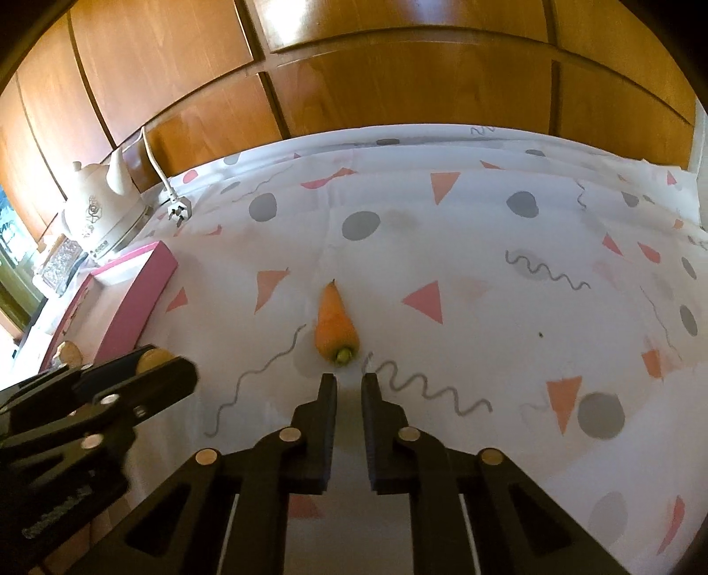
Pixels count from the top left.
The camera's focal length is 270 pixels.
For this image, is the spot at pixel <533, 247> less than 8.6cm away from the camera? Reply YES or NO. -> NO
which is deeper the spot at pixel <157, 291> or the spot at pixel <439, 503> -> The spot at pixel <157, 291>.
Which is the far one, the spot at pixel <308, 98> or the spot at pixel <544, 345>? -> The spot at pixel <308, 98> lies farther out.
How far does the spot at pixel <464, 214> lie from the point of view of this shot in centimeters? A rough figure will do. -> About 19cm from the camera.
What's the length of the vector from the spot at pixel <533, 247> to the spot at pixel <544, 345> in centimeters? A rough figure will do. -> It comes to 8cm.
Can you tell how far the spot at pixel <348, 527> is from the camera in centimeters? A rough figure will do. -> 9cm.
Checking: how far is the spot at pixel <464, 214> from the spot at pixel <157, 291> in centimeters? A rough figure will do. -> It's about 26cm.
distance from the spot at pixel <439, 503> to the spot at pixel <308, 98> in centimeters? A rough figure will do. -> Roughly 41cm.
